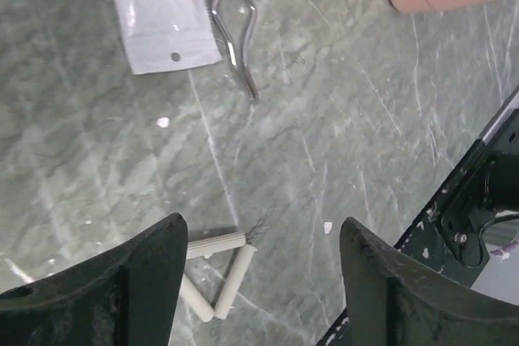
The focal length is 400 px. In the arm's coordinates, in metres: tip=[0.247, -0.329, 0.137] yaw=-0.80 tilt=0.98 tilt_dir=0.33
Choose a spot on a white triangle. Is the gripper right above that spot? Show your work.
White triangle: at (216, 269)
Going straight down, the gripper lands at: (163, 195)
Gap right in the picture ≈ 0.038 m
Gap up in the picture ≈ -0.054 m
Picture right, in the arm's axes = (cos(yaw), sin(yaw)) = (cos(-0.80), sin(-0.80)) = (0.697, -0.717)
Picture up, in the arm's axes = (-sin(yaw), cos(yaw)) = (0.717, 0.697)
Move = gap right × picture right + gap up × picture up = 0.038 × (0.697, -0.717) + (-0.054) × (0.717, 0.697) = (-0.012, -0.065) m
Target = tip + move = (0.247, -0.329) + (-0.012, -0.065) = (0.235, -0.394) m
Distance to move = √((-0.012)² + (-0.065)²) = 0.066 m
Lined up (within 0.02 m)? 0.066 ≥ 0.02, so no
